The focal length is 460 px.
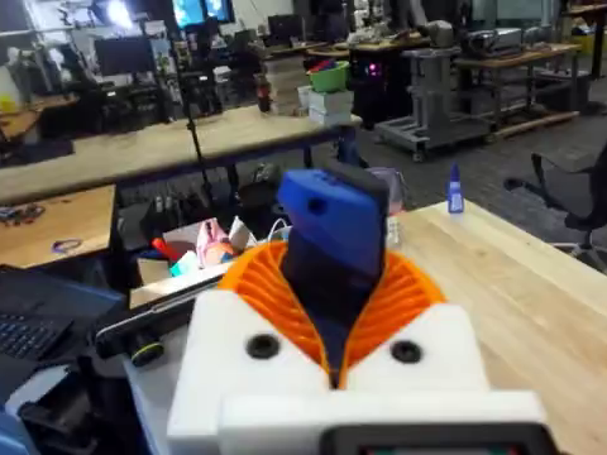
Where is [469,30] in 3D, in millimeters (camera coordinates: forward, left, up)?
(3938, -1446, 1712)

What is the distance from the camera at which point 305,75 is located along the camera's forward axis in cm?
254.7

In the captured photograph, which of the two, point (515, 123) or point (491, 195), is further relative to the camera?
point (515, 123)

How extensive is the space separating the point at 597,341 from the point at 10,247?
1.59m

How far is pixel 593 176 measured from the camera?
63.24 inches

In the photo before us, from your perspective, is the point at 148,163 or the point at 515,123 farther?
the point at 515,123

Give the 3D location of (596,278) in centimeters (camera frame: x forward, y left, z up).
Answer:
(75.0, -48.7, -8.5)

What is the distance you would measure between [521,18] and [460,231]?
4160mm

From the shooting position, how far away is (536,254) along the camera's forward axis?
83.9cm

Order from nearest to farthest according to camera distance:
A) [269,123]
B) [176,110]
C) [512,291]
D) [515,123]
1. [512,291]
2. [269,123]
3. [176,110]
4. [515,123]

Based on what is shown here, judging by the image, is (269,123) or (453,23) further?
(453,23)

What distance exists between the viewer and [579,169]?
5.349 feet

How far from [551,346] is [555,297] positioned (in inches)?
4.79

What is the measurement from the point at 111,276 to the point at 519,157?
315.6 centimetres

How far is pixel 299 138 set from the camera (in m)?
2.30

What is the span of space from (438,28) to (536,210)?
1.99 m

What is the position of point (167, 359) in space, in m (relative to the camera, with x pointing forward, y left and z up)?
(0.290, 0.083, -0.081)

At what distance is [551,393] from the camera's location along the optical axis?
558 mm

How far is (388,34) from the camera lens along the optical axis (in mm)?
4503

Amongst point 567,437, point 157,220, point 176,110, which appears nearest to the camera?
point 567,437

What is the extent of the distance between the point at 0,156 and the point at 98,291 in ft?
8.48

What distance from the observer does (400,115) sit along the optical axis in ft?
15.80

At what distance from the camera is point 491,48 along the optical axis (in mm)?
3926
